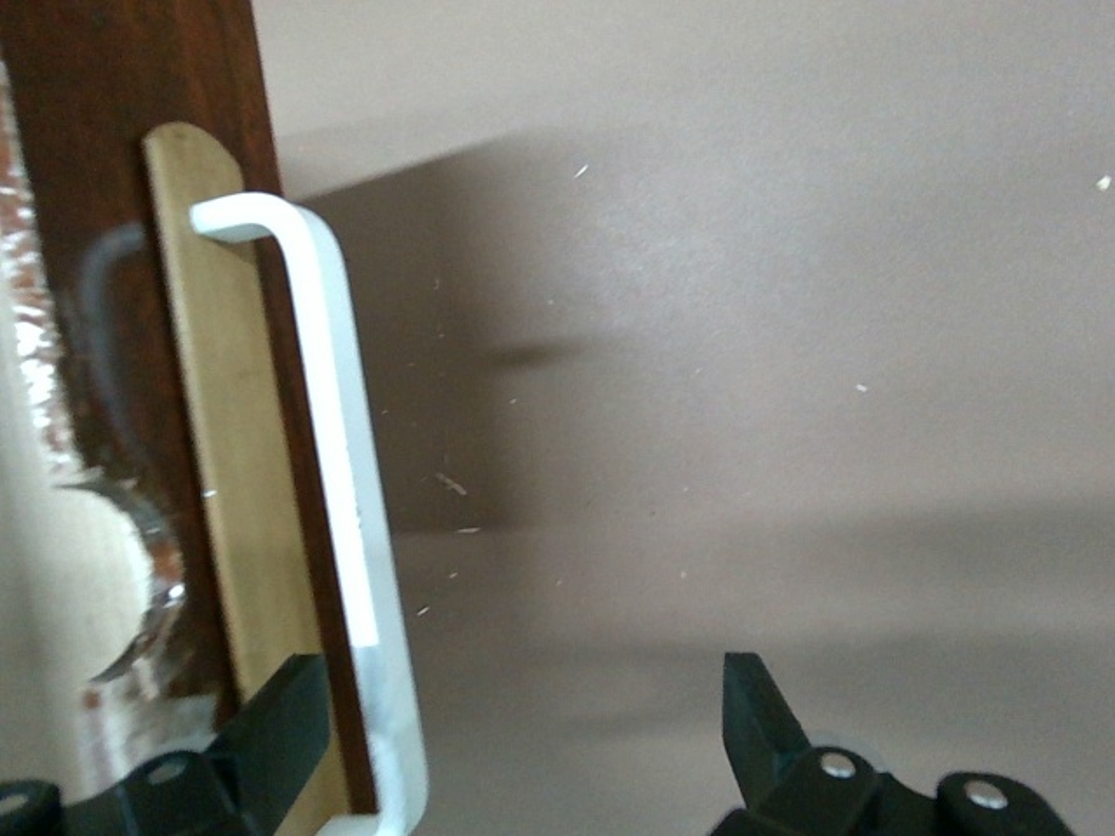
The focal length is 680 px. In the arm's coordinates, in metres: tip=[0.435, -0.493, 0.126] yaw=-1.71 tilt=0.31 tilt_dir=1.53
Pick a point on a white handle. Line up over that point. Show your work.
White handle: pixel (250, 216)
Spot straight below the gripper: (636, 531)
Gap right in the picture ≈ -0.060 m
Gap up in the picture ≈ 0.113 m
Picture right, in the arm's axes = (cos(yaw), sin(yaw)) = (cos(-1.71), sin(-1.71)) = (-0.139, -0.990)
Picture up, in the arm's axes = (-sin(yaw), cos(yaw)) = (0.990, -0.139)
Move = gap right × picture right + gap up × picture up = -0.060 × (-0.139, -0.990) + 0.113 × (0.990, -0.139) = (0.120, 0.044) m
New position = tip + move = (0.435, -0.493) + (0.120, 0.044) = (0.555, -0.449) m
Length of the move = √(0.120² + 0.044²) = 0.128 m
Already lined up (within 0.02 m)? 0.128 ≥ 0.02, so no
